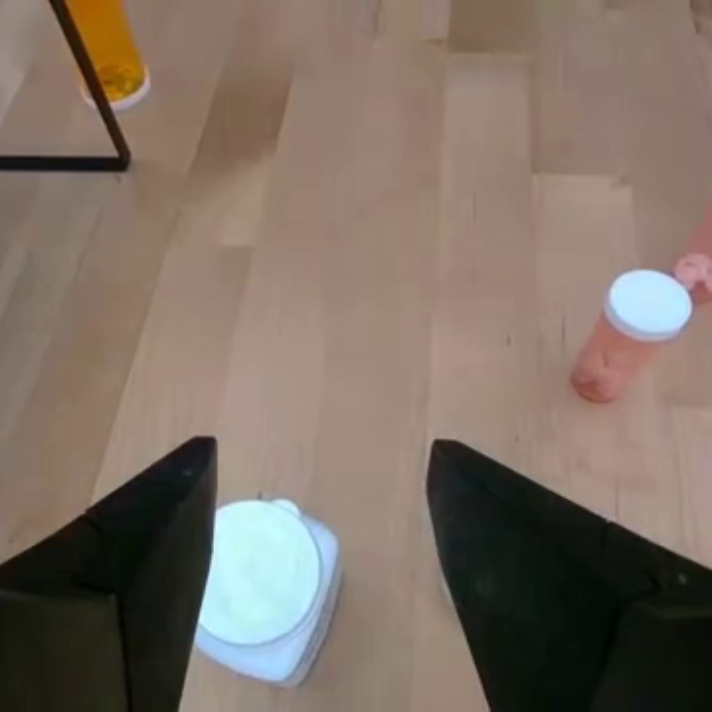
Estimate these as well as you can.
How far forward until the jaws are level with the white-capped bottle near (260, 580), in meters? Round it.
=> 0.05
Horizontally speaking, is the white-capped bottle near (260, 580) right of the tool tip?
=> no
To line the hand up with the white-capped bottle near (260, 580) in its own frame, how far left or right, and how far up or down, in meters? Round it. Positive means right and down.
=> -0.01, 0.06
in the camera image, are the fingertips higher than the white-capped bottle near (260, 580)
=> yes
